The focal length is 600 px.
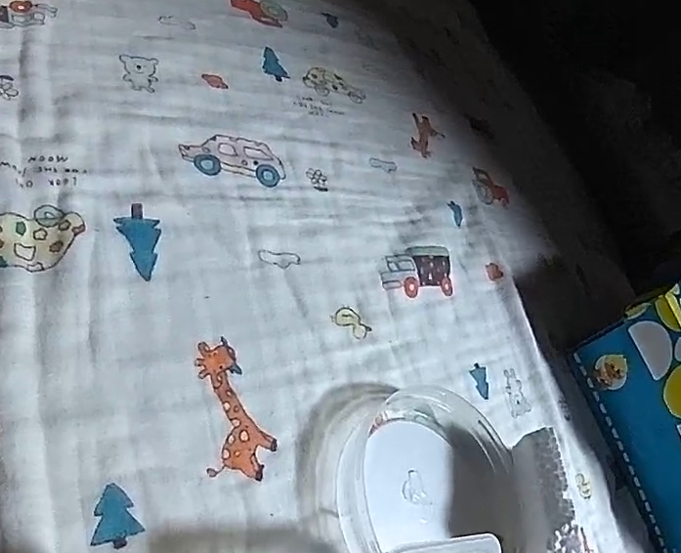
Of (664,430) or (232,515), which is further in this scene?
(664,430)

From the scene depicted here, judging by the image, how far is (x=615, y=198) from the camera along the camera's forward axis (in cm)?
62.6

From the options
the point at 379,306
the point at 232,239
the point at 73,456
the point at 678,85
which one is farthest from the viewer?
the point at 678,85

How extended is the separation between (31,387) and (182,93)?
0.547ft

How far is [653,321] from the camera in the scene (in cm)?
32.4

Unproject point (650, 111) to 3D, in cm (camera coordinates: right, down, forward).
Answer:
(34.0, -20.2, 59.1)

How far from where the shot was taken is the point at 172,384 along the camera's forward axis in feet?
0.615

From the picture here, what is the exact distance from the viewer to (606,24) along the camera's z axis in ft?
2.013

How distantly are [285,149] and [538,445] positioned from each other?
181mm

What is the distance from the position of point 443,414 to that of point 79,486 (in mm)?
167

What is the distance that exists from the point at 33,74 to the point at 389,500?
8.98 inches

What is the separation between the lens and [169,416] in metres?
0.181

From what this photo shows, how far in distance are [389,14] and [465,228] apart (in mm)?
256

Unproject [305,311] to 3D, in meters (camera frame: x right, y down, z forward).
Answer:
(-0.014, 0.014, 0.243)

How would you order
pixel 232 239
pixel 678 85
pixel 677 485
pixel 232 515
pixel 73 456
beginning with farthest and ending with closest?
pixel 678 85
pixel 677 485
pixel 232 239
pixel 232 515
pixel 73 456

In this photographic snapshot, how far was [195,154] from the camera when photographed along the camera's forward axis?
25.4cm

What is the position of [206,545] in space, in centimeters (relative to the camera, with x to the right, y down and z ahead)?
(-4.0, 8.0, 16.4)

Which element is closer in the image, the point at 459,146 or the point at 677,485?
the point at 677,485

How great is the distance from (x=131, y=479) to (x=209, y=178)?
136mm

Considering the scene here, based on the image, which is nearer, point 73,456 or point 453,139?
point 73,456

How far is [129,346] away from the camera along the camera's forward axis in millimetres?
185

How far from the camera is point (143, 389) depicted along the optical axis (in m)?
0.180

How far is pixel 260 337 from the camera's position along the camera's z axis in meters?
0.221
